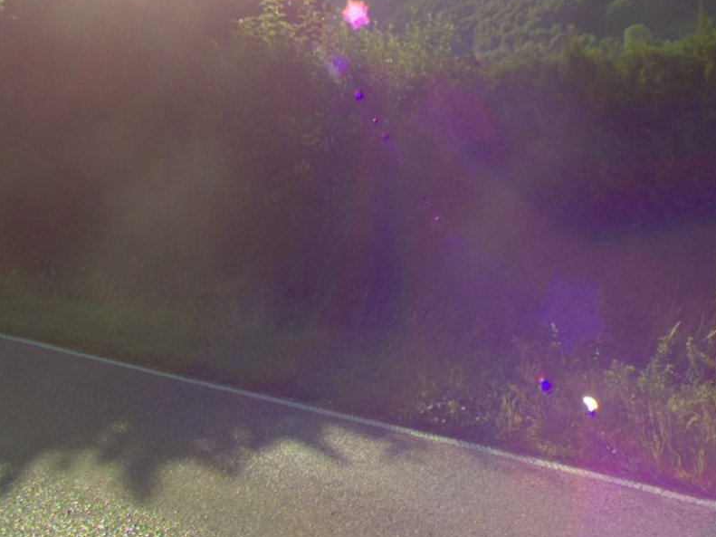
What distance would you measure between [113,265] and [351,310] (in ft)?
18.6

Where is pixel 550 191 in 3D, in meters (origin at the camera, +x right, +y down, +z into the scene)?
(2.23, -0.86, 10.27)

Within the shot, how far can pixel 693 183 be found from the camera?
29.5 feet

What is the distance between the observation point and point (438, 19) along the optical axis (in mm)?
12741

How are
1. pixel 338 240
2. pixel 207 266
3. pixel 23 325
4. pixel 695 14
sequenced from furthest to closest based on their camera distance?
1. pixel 207 266
2. pixel 338 240
3. pixel 23 325
4. pixel 695 14

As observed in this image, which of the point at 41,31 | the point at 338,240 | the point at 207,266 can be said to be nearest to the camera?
the point at 338,240

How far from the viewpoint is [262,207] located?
13.5m

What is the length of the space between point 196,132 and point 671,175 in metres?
8.49

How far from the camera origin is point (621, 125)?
9.67 m

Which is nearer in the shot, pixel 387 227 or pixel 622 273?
pixel 622 273

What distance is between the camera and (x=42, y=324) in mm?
9801

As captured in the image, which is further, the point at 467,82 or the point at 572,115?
the point at 467,82

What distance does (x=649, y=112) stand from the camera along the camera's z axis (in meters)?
9.47

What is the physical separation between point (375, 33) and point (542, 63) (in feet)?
8.44

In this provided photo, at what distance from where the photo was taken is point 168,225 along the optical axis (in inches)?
618

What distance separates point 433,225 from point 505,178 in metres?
1.23

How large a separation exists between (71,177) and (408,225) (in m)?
7.13

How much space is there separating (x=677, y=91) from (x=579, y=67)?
138cm

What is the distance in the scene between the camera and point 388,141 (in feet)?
38.7

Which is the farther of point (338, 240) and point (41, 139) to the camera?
point (41, 139)

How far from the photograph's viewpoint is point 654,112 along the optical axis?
9392 mm

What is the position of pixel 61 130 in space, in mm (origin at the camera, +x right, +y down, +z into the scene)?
(-5490, -2497, 16915)

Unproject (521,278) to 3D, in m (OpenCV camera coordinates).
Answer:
(2.00, 0.11, 10.98)
